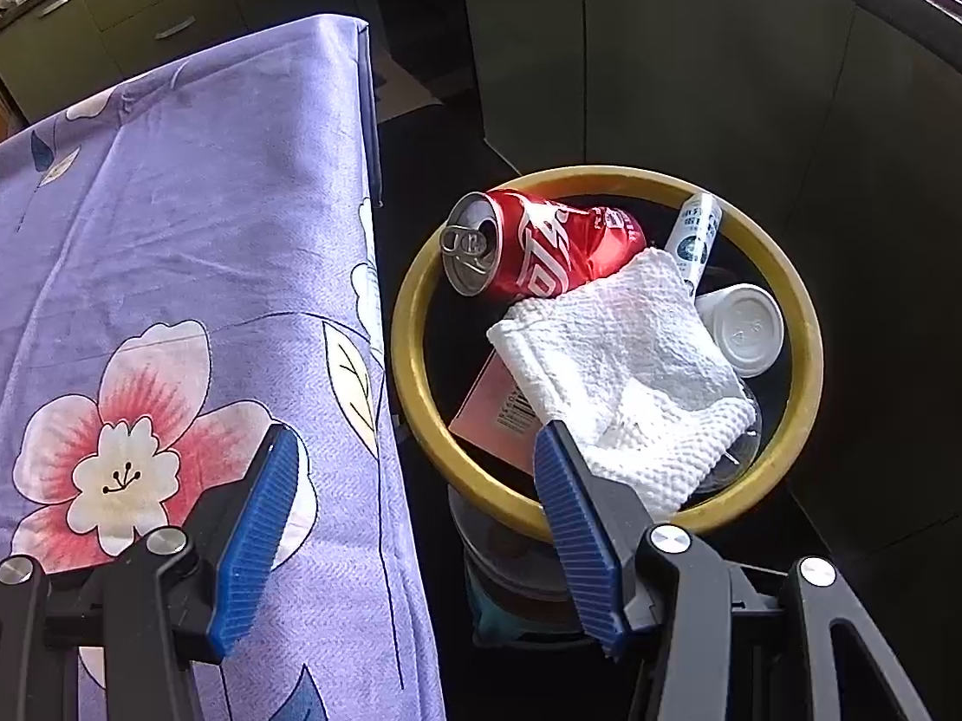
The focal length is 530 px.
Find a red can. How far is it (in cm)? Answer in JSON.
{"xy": [508, 243], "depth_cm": 25.2}
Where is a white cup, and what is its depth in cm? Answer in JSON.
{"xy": [744, 321], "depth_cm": 22.4}
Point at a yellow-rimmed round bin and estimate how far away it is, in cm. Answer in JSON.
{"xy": [580, 184], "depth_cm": 31.8}
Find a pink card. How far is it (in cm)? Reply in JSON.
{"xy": [493, 418], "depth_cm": 24.4}
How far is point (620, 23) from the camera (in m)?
0.602
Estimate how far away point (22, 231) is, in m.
0.346
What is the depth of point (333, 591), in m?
0.168
